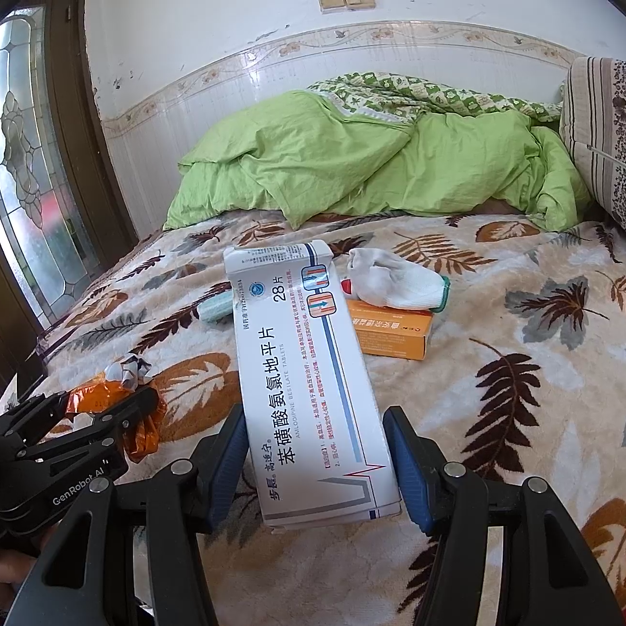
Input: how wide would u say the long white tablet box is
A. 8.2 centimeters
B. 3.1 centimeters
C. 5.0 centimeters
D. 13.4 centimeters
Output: C
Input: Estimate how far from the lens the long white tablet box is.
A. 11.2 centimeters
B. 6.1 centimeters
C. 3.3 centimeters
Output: A
